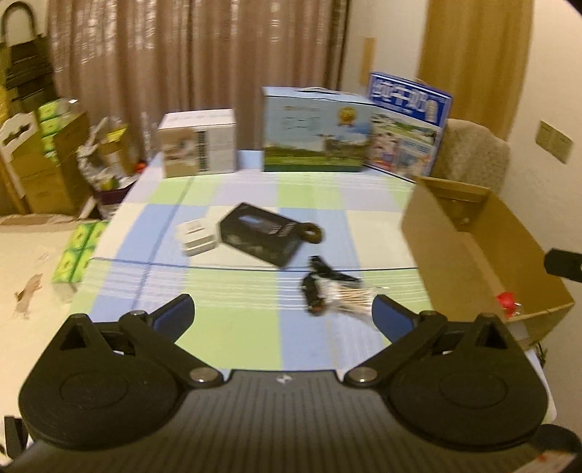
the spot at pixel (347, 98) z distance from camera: 607 mm
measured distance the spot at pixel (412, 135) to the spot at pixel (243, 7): 1162 mm
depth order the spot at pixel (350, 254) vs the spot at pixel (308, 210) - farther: the spot at pixel (308, 210)
